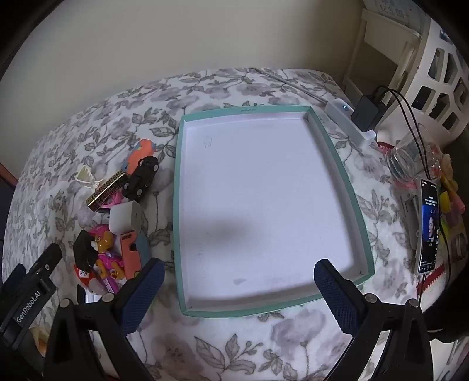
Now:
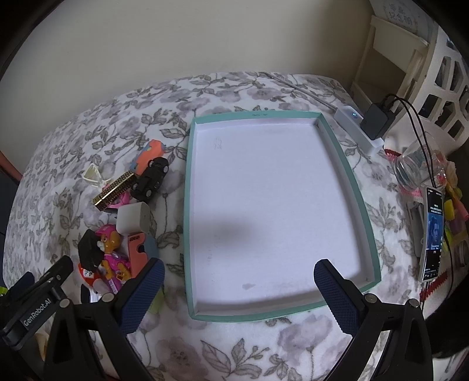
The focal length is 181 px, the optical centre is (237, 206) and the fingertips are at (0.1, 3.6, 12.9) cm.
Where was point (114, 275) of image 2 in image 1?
[108, 273]
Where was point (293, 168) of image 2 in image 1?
[283, 162]
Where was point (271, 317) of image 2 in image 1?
[264, 312]
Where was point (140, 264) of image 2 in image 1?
[133, 262]
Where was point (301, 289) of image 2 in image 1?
[292, 283]
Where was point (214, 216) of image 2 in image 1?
[204, 212]
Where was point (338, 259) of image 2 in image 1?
[332, 253]
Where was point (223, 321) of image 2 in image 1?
[215, 317]
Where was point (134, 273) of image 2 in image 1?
[128, 271]
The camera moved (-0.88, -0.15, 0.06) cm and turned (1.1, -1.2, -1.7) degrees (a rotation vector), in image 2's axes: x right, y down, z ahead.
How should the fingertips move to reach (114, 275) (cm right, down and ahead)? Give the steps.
Same point in image 1: (108, 273)
Lens distortion: too large to triangulate
Depth ≈ 19.3 cm
Right of the camera ≈ -17.0 cm
Down from the camera ≈ 9.4 cm
Offset = (right, down, depth) - fingertips = (-17.0, 9.4, 19.3) - (0.1, 3.6, 12.9) = (-17.1, 5.8, 6.4) cm
Between the fingers? no
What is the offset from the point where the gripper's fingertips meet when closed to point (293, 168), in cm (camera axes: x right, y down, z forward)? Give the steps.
Same point in image 1: (283, 162)
Lens distortion: small
Without the rotation = (283, 162) rotated by (-1.1, 1.2, 1.7) degrees = (288, 167)
Parallax in x = 288 - 293 = -5 px, too small to triangulate
Depth ≈ 25.8 cm
Right of the camera ≈ 8.3 cm
Down from the camera ≈ -5.7 cm
Offset = (right, down, depth) - fingertips = (8.3, -5.7, 25.8) - (0.1, 3.6, 12.9) = (8.2, -9.3, 12.9) cm
Between the fingers? no
